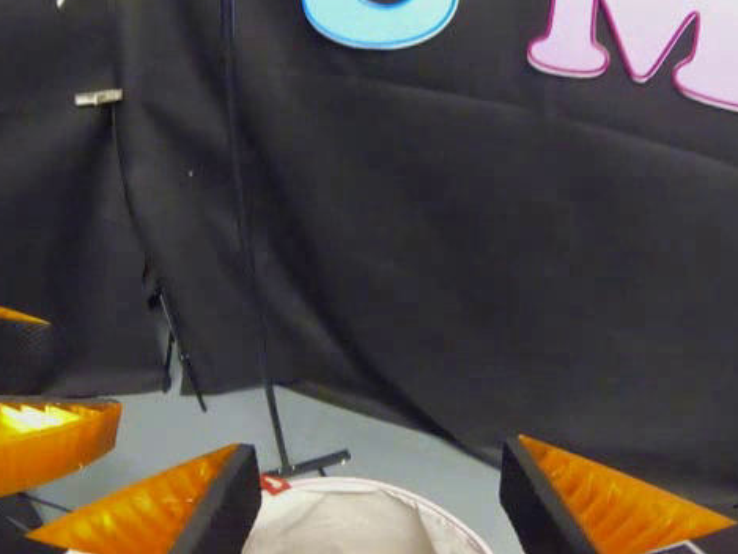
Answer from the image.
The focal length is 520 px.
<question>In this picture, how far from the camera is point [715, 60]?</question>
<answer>approx. 17.7 inches</answer>
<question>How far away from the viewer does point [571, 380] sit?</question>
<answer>approx. 31.8 inches</answer>
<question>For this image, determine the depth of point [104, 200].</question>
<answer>approx. 40.1 inches</answer>
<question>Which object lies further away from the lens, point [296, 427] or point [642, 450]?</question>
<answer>point [296, 427]</answer>
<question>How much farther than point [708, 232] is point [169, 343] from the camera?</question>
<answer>approx. 30.2 inches</answer>
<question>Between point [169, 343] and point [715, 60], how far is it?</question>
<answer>approx. 56.0 inches</answer>
